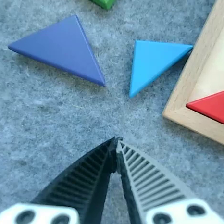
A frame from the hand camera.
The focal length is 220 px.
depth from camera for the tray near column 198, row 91 12.4 centimeters
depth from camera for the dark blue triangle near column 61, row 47 13.2 centimeters
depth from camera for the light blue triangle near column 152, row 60 12.4 centimeters
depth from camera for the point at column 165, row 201 7.8 centimeters
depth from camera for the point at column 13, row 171 13.9 centimeters
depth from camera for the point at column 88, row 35 14.0 centimeters
